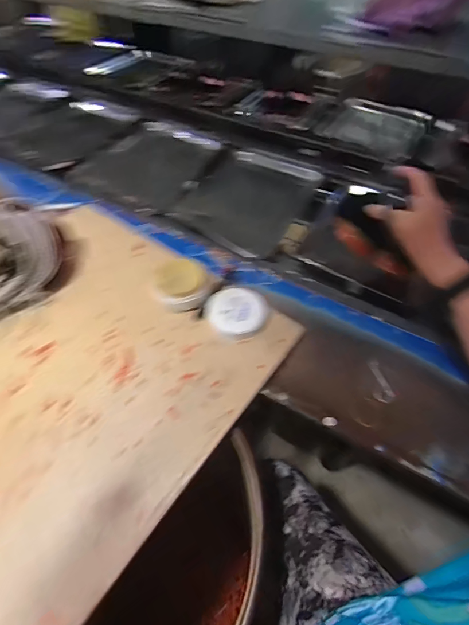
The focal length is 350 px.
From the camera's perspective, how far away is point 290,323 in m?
0.623

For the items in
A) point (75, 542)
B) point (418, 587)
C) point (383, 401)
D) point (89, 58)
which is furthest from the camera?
point (89, 58)

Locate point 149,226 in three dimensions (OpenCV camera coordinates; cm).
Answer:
(-19.8, -20.0, 81.4)

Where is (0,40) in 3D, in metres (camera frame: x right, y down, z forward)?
(-1.082, -1.259, 1.618)

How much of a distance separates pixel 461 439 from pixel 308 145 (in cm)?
94.3

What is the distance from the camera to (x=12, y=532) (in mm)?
439

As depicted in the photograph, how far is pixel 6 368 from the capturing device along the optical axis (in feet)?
1.849

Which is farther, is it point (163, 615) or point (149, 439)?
point (163, 615)

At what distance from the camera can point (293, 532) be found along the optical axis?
524 mm

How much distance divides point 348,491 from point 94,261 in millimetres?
917

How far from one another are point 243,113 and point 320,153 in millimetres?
374

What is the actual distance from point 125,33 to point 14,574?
6.801ft

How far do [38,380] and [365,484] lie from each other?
878 mm

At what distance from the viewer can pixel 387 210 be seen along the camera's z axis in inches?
16.96

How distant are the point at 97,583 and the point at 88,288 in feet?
1.564

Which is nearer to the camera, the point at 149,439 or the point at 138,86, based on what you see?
the point at 149,439

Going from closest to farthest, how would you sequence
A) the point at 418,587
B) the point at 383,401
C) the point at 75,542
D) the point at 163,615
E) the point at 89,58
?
the point at 418,587 < the point at 75,542 < the point at 383,401 < the point at 163,615 < the point at 89,58

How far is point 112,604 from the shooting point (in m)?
0.706

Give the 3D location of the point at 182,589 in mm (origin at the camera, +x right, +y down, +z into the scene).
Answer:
(-110, 585, 738)

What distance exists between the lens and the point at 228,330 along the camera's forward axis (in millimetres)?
613

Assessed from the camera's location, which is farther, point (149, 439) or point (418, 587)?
point (149, 439)

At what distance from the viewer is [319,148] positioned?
42.98 inches

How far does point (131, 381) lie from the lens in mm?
565
